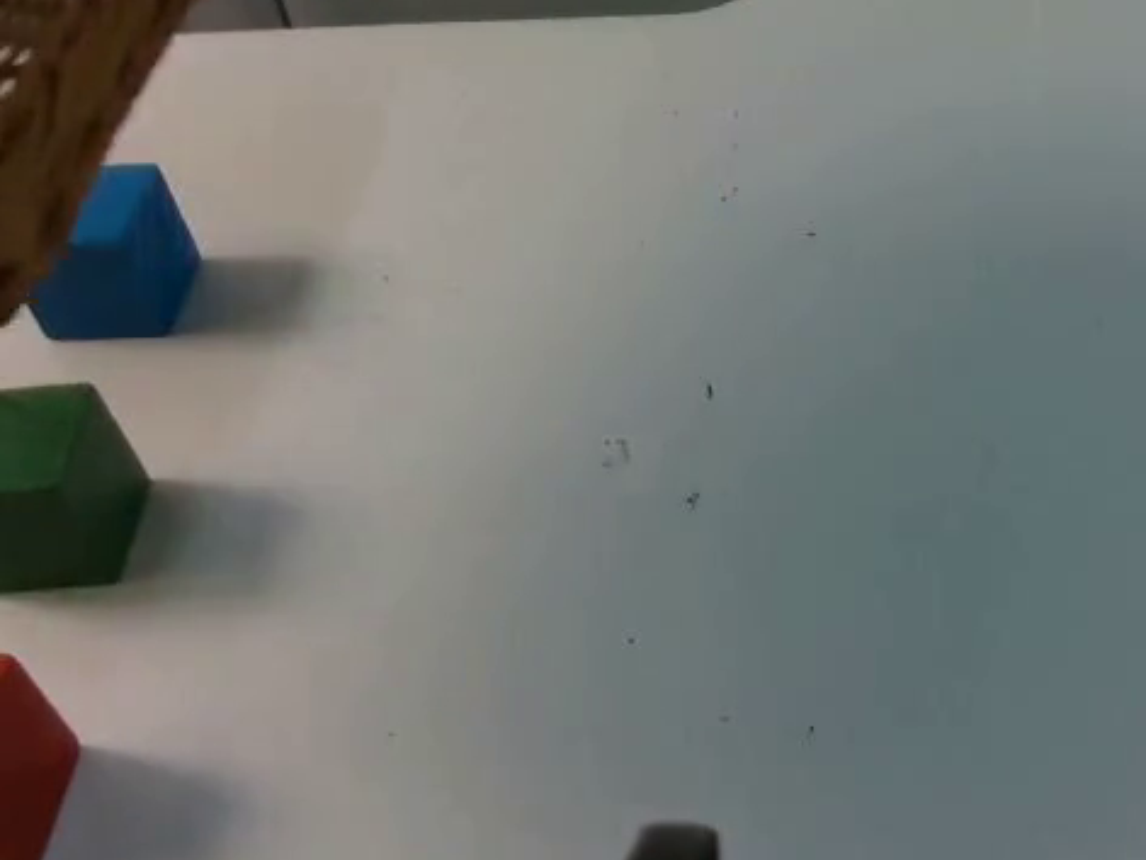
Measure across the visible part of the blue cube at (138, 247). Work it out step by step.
True size ≈ 6.8 cm
Endpoints: (88, 339), (170, 190)
Size in the image = √((170 - 88)² + (339 - 190)²) = 170 px
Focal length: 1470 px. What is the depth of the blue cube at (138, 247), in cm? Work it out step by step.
Distance = focal length · true size / size in the image = 1470 · 6.8 / 170 = 58.8 cm
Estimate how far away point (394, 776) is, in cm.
45.9
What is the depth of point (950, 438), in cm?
53.9
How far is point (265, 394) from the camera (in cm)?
57.7
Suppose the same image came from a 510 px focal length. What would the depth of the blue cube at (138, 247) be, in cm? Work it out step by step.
Distance = focal length · true size / size in the image = 510 · 6.8 / 170 = 20.4 cm
